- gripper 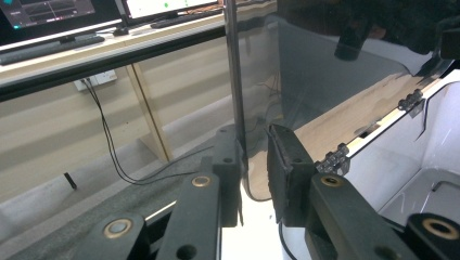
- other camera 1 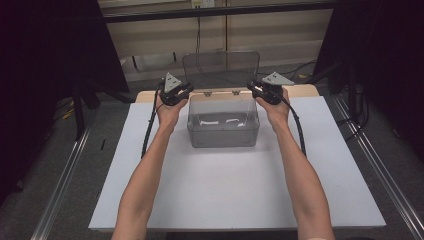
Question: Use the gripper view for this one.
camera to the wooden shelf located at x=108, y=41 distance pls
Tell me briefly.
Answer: About 1124 mm.

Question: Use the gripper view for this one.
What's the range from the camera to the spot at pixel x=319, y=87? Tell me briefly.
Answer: Maybe 157 mm.

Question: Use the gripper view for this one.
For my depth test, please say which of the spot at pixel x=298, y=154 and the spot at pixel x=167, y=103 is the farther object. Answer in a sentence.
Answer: The spot at pixel x=167, y=103 is further.

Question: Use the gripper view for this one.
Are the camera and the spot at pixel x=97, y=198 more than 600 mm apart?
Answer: yes

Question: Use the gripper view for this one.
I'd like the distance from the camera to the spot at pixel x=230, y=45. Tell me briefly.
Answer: 95 mm.

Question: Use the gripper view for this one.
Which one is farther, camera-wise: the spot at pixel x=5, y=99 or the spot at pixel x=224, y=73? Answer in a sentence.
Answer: That's the spot at pixel x=224, y=73.

